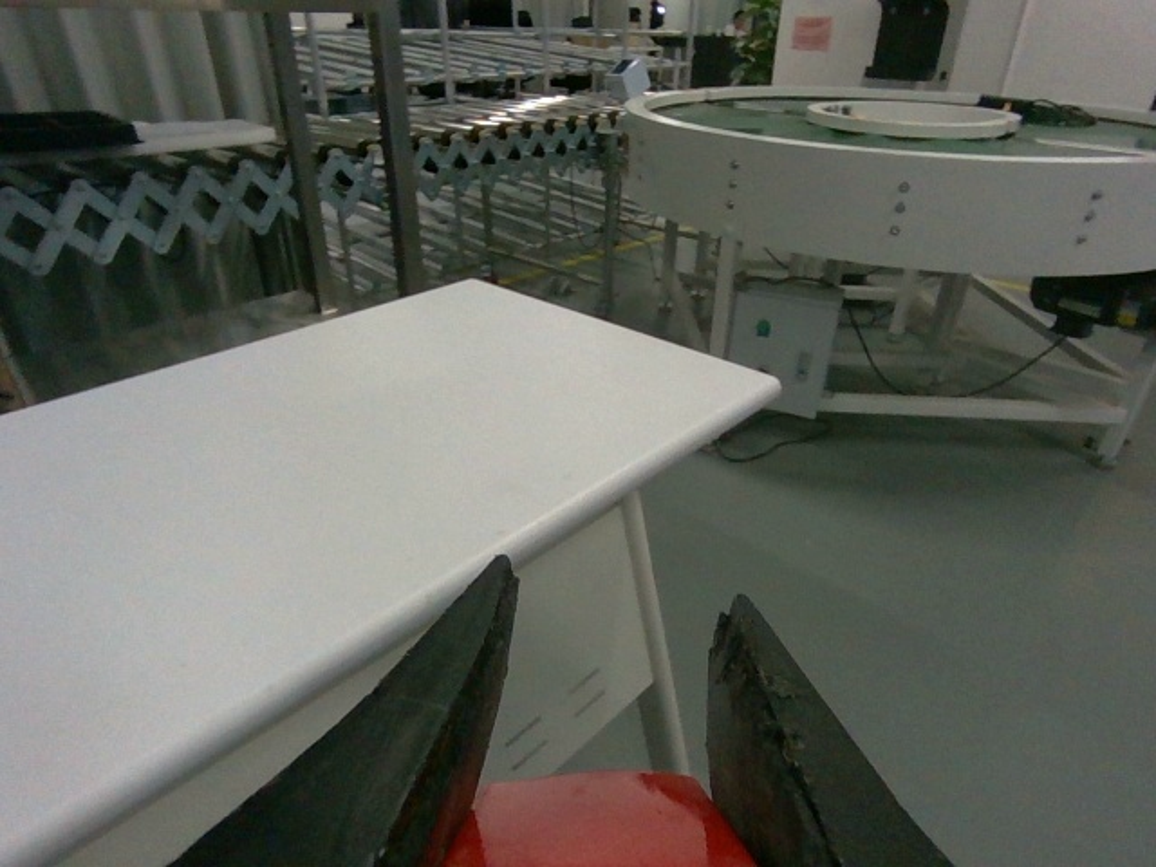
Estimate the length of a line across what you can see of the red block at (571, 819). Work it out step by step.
Actual span ≈ 2.7 cm
Edges: (470, 819), (723, 819)
Span in the image = 723 - 470 = 253 px
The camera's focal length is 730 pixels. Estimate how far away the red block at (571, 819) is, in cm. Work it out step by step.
Depth = focal length * actual span / span in the image = 730 * 2.7 / 253 = 7.8 cm
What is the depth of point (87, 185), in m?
1.465
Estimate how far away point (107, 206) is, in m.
1.496
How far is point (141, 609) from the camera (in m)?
0.454
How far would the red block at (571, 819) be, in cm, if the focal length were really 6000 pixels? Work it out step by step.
Depth = focal length * actual span / span in the image = 6000 * 2.7 / 253 = 64.0 cm
